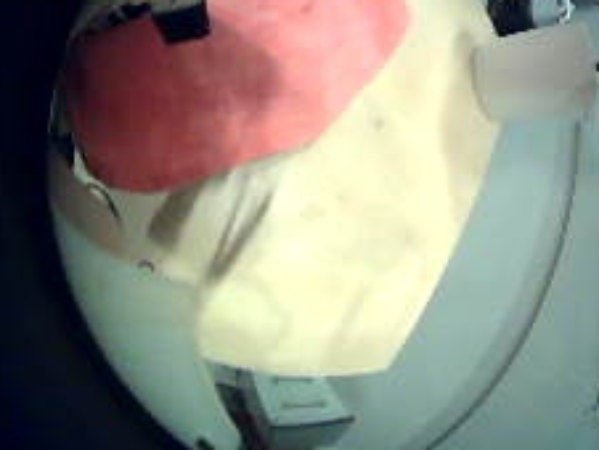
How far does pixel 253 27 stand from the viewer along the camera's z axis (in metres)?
0.114

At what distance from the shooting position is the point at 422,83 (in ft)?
0.571

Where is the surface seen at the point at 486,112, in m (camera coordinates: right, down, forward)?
(0.319, -0.191, 0.203)

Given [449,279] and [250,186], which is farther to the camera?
[449,279]

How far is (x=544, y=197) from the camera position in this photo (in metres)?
0.337

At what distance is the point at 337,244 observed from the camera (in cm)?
22.8

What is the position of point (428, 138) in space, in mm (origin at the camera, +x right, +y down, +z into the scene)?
(162, -109, 206)

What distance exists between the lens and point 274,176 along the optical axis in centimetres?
18.8

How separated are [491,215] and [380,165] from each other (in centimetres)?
70.9

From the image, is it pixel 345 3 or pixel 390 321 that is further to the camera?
pixel 390 321

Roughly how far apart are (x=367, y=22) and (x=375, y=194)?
0.190 m

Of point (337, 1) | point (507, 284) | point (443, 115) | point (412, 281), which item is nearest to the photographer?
point (337, 1)

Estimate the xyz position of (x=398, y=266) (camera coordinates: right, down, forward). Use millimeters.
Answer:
(131, 65, 265)

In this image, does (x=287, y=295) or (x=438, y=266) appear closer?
(x=287, y=295)

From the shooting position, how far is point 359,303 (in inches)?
10.53

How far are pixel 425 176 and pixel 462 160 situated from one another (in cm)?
9.7

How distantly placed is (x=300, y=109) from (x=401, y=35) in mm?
154

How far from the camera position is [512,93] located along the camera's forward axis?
128mm

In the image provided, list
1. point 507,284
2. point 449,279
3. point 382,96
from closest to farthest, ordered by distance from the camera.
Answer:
point 382,96 < point 507,284 < point 449,279

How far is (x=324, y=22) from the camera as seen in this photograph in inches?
4.71

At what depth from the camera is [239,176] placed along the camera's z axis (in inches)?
7.20

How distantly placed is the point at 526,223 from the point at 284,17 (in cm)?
87.1

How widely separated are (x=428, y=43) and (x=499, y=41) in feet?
0.528
